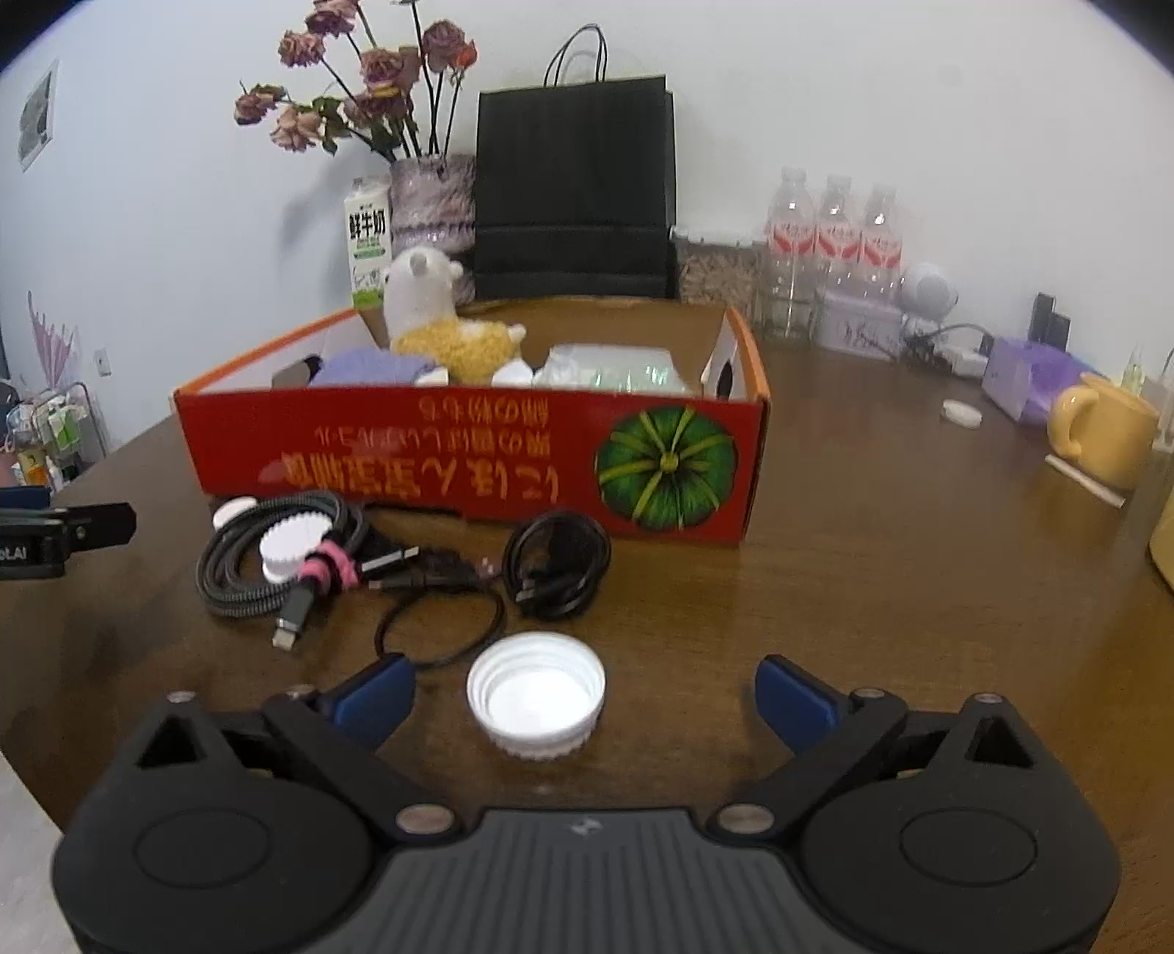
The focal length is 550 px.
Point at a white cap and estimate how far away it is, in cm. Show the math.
Pixel: (536, 687)
Opposite edges: (467, 696), (603, 696)
Size in pixels = 603 - 467 = 136 px
Real size ≈ 4.0 cm
Distance = focal length * real size / size in pixels = 550 * 4.0 / 136 = 16.2 cm
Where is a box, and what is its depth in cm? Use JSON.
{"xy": [475, 452], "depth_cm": 23.8}
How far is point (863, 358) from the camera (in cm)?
55.2
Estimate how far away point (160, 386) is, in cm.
109.0
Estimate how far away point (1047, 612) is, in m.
0.197
